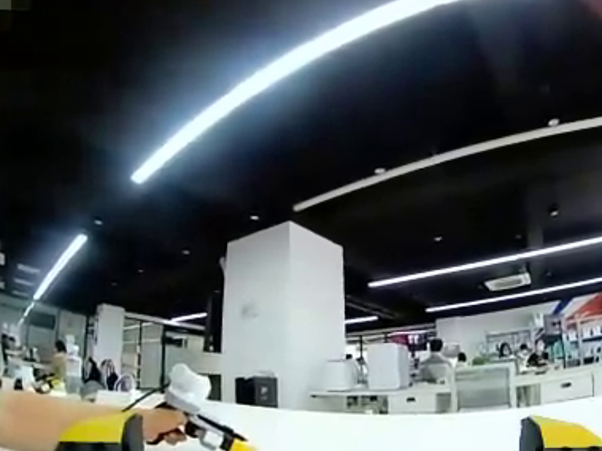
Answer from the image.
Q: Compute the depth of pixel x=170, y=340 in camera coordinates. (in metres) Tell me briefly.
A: Approximately 5.43 metres.
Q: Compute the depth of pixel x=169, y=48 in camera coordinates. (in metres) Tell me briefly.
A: Approximately 2.02 metres.
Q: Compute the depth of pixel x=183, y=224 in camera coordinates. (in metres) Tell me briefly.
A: Approximately 4.09 metres.
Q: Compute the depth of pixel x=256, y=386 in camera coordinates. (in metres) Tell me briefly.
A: Approximately 2.89 metres.
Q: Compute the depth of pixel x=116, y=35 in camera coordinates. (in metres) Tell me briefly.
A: Approximately 1.84 metres.
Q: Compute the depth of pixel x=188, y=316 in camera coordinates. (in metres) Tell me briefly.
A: Approximately 5.58 metres.
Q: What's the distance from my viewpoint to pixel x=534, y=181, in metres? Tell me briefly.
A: Estimated at 3.04 metres.
